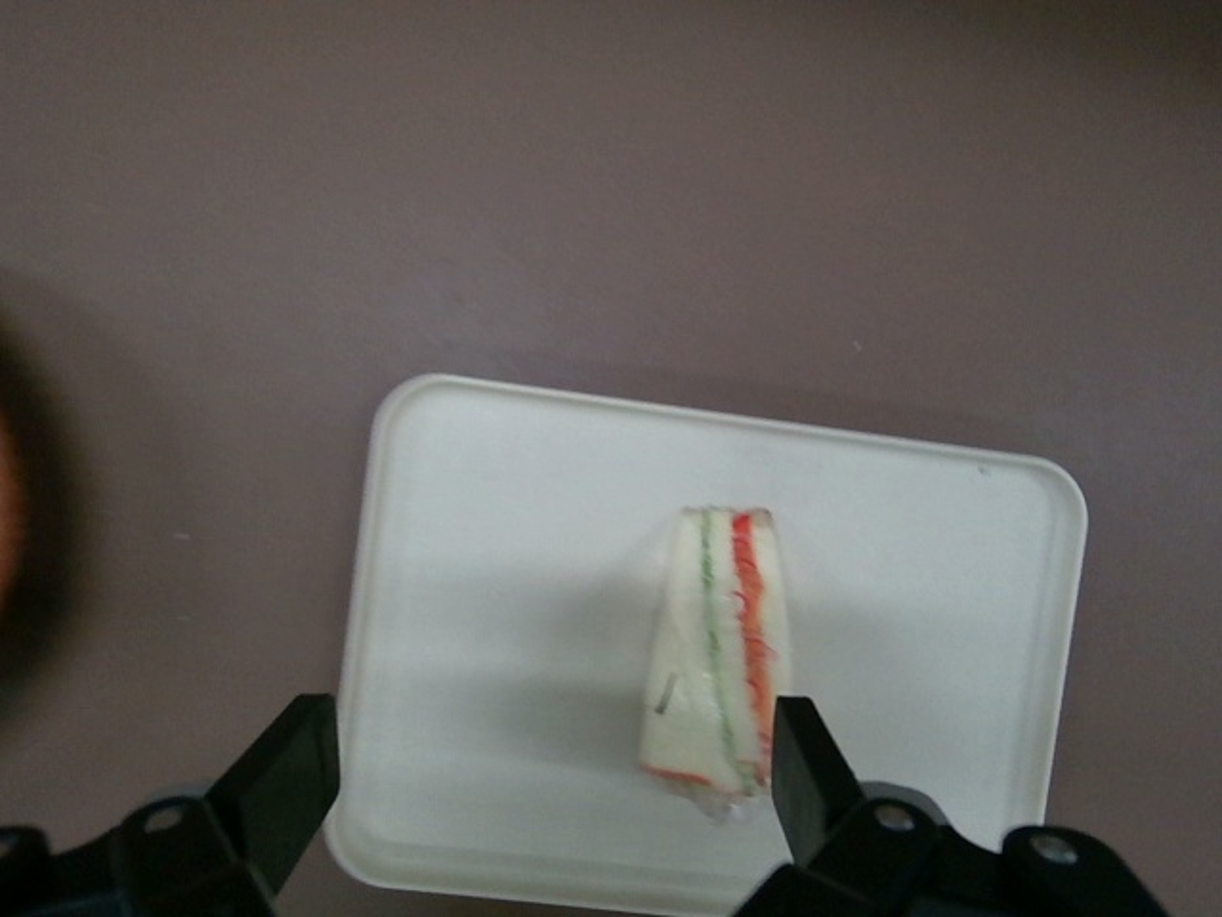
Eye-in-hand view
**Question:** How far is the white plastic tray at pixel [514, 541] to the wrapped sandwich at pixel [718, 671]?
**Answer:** Looks like 12.7 centimeters.

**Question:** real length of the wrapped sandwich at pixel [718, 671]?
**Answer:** 15.6 centimeters or so.

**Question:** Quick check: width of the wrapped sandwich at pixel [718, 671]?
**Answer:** It measures about 7.1 centimeters.

